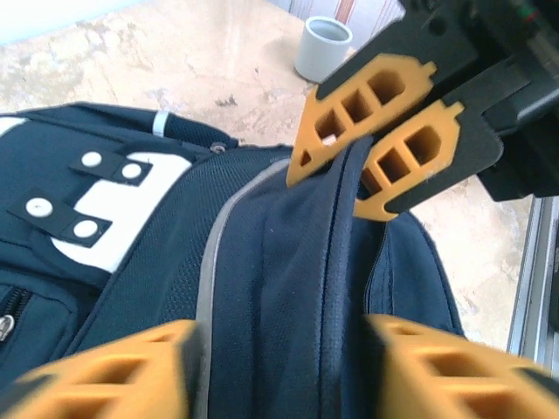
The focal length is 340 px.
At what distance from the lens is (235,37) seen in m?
0.577

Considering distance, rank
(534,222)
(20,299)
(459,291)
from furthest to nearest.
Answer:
(534,222)
(459,291)
(20,299)

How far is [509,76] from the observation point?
9.9cm

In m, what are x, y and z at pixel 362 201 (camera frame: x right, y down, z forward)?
(0.031, -0.002, 0.123)

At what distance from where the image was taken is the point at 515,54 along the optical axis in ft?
0.326

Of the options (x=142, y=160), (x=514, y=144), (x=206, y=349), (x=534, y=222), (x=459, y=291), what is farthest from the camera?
(x=534, y=222)

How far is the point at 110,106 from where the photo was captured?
1.046 ft

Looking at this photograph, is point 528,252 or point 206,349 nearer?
point 206,349

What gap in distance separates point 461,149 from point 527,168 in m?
0.044

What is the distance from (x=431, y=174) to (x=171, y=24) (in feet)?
1.901

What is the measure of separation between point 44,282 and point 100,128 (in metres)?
0.142

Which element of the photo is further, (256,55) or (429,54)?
(256,55)

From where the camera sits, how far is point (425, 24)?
0.108 m

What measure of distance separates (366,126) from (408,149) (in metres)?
0.016

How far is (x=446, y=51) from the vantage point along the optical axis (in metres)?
0.106

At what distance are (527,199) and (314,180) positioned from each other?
51.6 cm

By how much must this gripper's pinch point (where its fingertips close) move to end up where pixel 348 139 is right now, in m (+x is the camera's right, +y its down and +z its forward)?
(0.025, -0.058, 0.026)

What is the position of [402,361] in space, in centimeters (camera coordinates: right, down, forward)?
(2.4, 3.0, 6.5)

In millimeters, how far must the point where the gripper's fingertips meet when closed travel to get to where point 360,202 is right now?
55

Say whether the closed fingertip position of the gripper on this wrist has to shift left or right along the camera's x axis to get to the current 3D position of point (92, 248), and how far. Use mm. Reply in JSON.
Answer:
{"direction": "left", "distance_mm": 122}

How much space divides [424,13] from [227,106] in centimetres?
38.0

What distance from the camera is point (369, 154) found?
0.116 metres

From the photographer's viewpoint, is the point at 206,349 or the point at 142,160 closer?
the point at 206,349

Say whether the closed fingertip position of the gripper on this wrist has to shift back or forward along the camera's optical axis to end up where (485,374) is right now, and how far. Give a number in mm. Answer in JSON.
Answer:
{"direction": "back", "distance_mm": 33}

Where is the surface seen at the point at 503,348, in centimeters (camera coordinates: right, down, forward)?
(23.4, 14.5, 34.5)

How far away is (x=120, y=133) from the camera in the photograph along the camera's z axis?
291 millimetres

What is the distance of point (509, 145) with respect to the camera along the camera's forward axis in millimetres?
130
